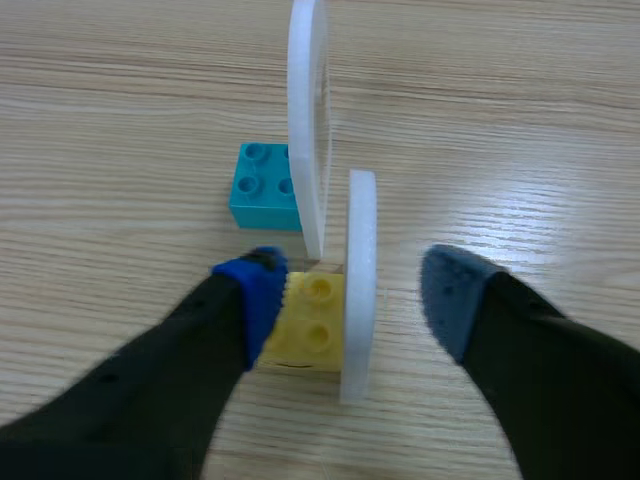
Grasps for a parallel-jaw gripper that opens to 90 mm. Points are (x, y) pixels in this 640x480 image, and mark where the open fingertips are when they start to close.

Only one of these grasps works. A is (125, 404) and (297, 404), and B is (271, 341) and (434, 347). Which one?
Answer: B

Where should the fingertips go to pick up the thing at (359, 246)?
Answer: [[303, 299], [402, 303]]

